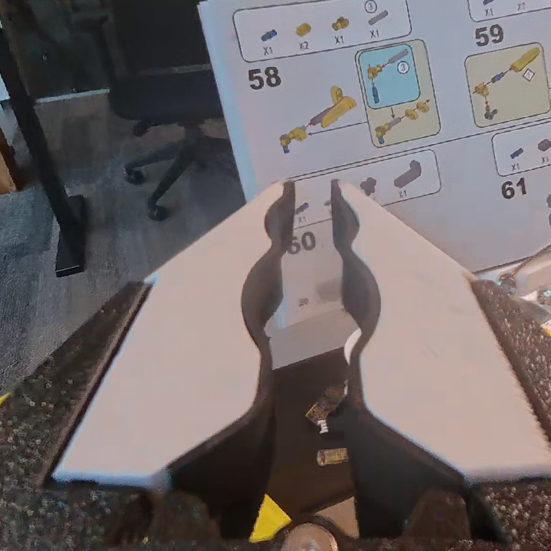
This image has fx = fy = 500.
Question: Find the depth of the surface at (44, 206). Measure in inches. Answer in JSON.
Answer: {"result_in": 85.8}

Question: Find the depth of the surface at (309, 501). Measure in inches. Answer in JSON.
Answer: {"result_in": 12.7}

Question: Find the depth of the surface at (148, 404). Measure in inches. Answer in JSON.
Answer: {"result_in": 3.0}

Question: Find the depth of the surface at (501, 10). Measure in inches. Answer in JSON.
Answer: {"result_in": 7.4}

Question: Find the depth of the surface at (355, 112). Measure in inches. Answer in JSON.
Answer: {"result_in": 7.5}

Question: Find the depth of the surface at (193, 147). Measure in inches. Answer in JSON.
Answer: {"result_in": 80.2}

